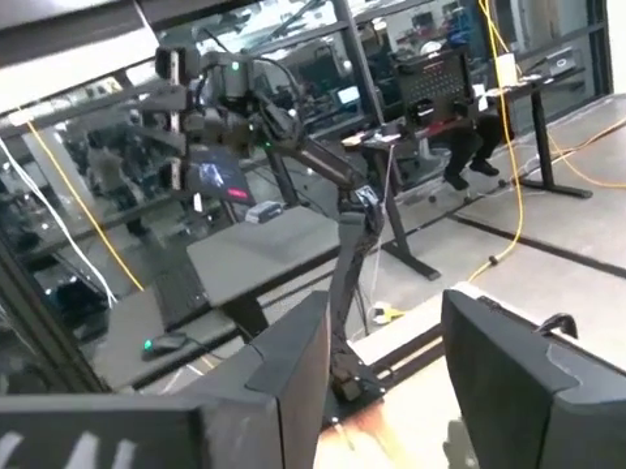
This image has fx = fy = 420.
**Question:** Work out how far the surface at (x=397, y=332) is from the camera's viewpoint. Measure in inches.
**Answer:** Roughly 38.7 in.

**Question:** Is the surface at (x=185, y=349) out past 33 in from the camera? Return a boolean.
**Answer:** True

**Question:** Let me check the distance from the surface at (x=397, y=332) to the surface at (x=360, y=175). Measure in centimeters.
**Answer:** The distance is about 42.5 cm.

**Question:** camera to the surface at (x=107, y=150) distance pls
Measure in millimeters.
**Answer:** Maybe 3517 mm.

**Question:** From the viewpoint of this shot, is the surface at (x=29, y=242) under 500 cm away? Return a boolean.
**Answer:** True

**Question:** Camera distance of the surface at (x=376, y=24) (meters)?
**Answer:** Approximately 3.701 m.

